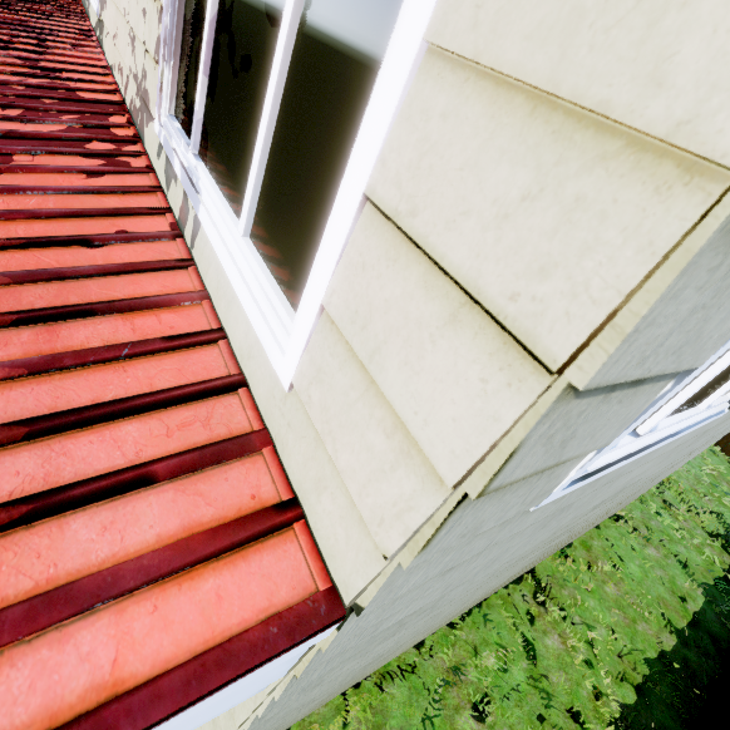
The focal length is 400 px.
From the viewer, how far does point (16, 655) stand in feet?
2.44

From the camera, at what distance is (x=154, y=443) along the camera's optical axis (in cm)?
110

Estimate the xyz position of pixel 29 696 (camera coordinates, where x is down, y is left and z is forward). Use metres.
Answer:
(0.58, 0.59, 0.71)

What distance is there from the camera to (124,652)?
78cm

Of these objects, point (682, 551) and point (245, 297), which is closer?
point (245, 297)

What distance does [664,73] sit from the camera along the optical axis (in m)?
0.39

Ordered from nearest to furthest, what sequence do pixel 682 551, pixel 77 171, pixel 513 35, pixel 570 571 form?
pixel 513 35 → pixel 77 171 → pixel 570 571 → pixel 682 551

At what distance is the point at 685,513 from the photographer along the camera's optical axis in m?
8.79

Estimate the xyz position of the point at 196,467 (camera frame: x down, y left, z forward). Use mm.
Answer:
(269, 443, 1057)

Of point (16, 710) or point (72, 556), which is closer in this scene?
point (16, 710)

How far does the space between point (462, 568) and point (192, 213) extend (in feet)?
5.75

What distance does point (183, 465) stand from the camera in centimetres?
105

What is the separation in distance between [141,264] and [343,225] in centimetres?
117

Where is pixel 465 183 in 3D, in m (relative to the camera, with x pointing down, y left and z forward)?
(-0.26, -0.15, 0.58)

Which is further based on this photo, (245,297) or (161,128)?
(161,128)

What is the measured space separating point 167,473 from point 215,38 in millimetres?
1611

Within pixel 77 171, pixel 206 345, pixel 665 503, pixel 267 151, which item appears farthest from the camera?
pixel 665 503

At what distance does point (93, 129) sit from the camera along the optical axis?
248 cm

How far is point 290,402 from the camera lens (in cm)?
109

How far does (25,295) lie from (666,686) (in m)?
8.20

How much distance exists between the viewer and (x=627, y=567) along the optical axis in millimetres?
6844

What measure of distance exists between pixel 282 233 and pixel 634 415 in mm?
1010

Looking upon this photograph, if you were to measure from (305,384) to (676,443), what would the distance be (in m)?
2.15
